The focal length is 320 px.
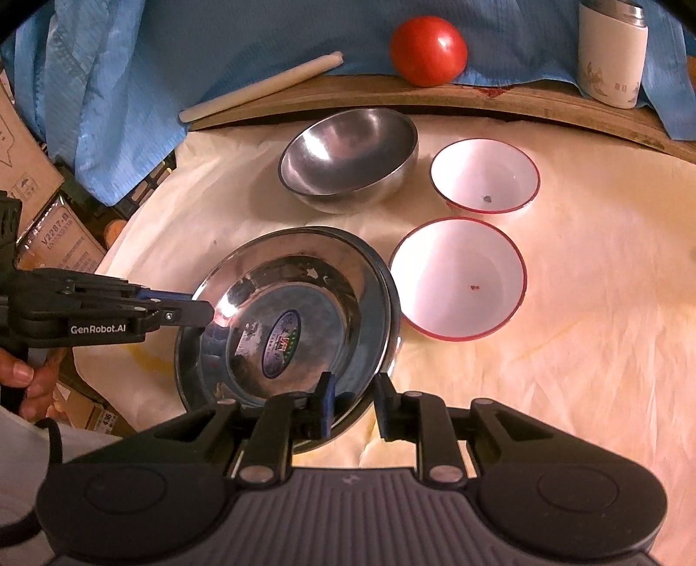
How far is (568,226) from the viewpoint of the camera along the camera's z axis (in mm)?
207

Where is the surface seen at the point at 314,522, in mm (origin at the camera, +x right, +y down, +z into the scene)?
(-6, 36, 43)

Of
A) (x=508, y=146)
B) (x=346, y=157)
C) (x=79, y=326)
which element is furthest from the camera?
(x=346, y=157)

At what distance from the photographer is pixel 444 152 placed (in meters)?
0.253

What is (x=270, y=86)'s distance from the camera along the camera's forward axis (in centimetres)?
32.7

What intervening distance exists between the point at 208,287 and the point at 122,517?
0.208 metres

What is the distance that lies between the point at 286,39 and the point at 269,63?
0.153 feet

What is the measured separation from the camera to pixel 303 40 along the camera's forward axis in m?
0.295

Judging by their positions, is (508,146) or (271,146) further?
(271,146)

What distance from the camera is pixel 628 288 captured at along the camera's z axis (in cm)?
16.9

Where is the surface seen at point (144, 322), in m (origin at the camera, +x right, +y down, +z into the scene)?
(-0.137, 0.016, 0.182)

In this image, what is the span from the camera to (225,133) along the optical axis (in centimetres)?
41.8

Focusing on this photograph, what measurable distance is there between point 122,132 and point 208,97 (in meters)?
0.138

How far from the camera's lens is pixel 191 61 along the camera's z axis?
12.61 inches

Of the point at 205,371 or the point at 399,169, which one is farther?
the point at 399,169

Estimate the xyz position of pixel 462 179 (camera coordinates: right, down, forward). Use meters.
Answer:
(0.098, -0.105, 0.260)

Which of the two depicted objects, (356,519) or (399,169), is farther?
(399,169)

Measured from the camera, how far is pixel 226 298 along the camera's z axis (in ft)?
0.740

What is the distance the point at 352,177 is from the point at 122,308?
22.2 centimetres

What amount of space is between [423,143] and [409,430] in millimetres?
284

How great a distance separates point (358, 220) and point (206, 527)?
0.854 ft

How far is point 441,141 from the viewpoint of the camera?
0.932ft

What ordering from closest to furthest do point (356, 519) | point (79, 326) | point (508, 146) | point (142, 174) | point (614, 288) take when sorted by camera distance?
point (356, 519), point (79, 326), point (614, 288), point (508, 146), point (142, 174)
